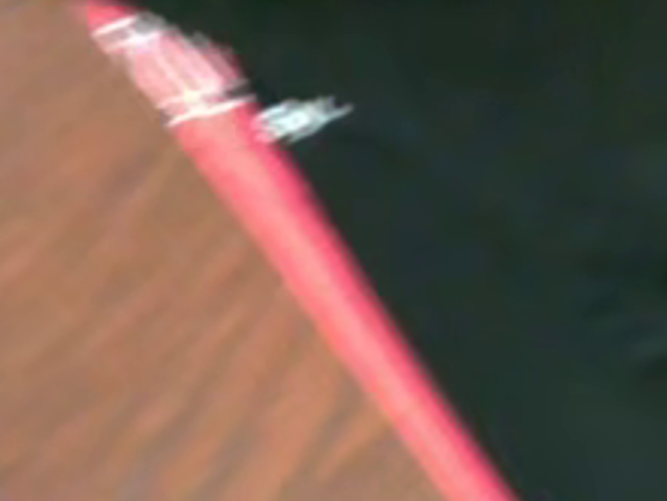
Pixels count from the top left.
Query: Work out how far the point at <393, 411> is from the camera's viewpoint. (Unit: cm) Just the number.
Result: 32.9
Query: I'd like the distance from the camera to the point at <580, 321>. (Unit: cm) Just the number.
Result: 32.1
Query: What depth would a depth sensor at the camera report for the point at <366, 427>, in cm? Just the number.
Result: 33.1
